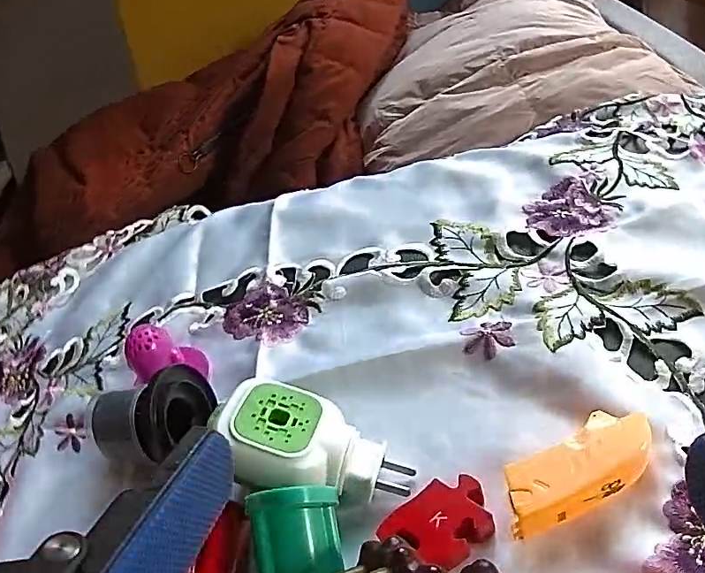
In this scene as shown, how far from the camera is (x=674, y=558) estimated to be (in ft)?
0.557

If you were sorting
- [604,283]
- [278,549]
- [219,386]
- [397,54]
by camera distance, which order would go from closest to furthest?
1. [278,549]
2. [604,283]
3. [219,386]
4. [397,54]

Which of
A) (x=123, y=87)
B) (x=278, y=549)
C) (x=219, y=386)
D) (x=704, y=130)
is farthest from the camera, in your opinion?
(x=123, y=87)

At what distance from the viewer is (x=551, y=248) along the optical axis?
319mm

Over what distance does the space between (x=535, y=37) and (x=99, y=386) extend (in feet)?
1.723

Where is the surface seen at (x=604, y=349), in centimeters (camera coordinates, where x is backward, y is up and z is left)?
(-25.6, -3.4, -12.8)

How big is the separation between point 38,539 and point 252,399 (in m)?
0.175

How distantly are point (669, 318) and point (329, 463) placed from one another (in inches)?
7.55

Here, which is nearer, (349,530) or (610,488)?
(610,488)

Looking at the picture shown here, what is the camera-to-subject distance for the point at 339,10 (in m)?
0.653

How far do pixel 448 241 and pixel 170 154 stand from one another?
441 mm

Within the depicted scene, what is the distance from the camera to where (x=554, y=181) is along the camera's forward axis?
14.47 inches

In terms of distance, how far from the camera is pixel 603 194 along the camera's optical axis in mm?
345

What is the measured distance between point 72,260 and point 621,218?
0.466 m

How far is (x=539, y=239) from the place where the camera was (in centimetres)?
32.4

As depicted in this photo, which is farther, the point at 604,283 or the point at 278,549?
the point at 604,283

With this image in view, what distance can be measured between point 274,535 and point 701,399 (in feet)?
0.665

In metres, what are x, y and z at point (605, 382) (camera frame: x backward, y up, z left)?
(-0.242, -0.048, -0.122)

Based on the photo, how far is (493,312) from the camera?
11.81 inches

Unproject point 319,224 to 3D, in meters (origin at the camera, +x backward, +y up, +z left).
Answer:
(-0.405, 0.046, 0.025)

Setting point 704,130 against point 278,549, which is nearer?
point 278,549

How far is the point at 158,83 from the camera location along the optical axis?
0.883m

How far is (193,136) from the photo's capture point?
2.151 ft
